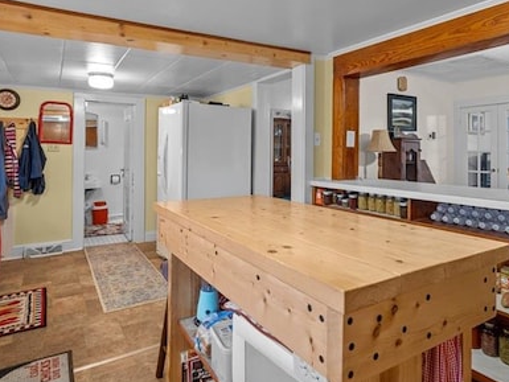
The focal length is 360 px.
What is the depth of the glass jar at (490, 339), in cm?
216.0
